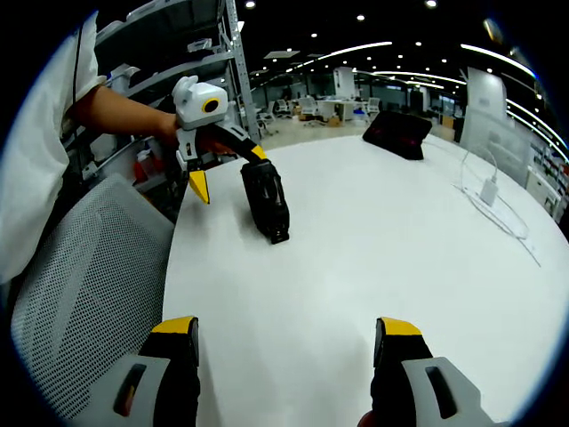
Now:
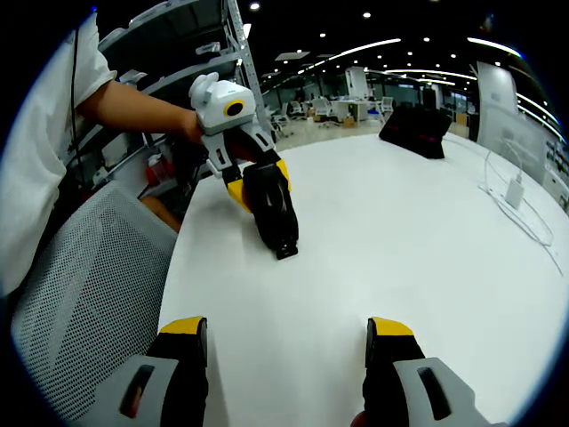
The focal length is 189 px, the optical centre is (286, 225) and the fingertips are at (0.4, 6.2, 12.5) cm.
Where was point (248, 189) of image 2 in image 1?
[247, 183]
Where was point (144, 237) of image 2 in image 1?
[143, 229]
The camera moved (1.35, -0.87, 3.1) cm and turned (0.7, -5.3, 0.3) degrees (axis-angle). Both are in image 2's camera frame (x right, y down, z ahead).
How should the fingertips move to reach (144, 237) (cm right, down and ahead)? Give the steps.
Same point in image 1: (143, 229)
Lens distortion: large, but it mostly cancels out here
Corrected for the turn = (143, 229) rotated by (-0.7, 5.3, -0.3) degrees = (169, 232)
Disparity in x = 169 - 144 = 25 px
Pixels from centre = 169 - 286 = -117 px
Depth = (focal length * move right - pixels from centre * move ahead) / disparity = (189 * 1.35 - (-117) * 3.1) / 25 = (255.15 - (-362.7)) / 25 = 617.85 / 25 = 24.7 cm
Right of the camera ≈ -23.6 cm
Down from the camera ≈ 2.0 cm
From the fingertips = (right, down, depth) - fingertips = (-23.6, 2.0, 24.7) - (0.4, 6.2, 12.5) = (-24.0, -4.2, 12.2) cm
Between the fingers? no
